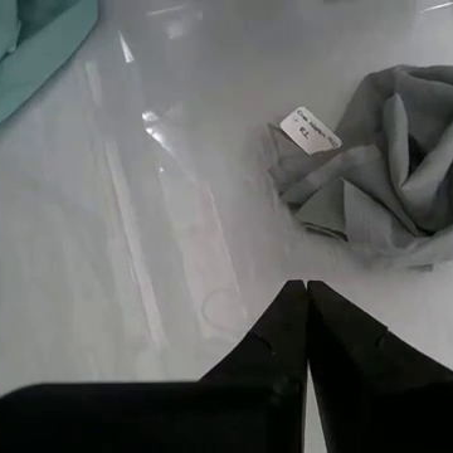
Question: Which one is physically more compact, the grey cloth near (390,193) or the small white tag?
Answer: small white tag

Question: In this photo, with respect to the grey cloth near (390,193), does the small white tag appear left or right?
Answer: left

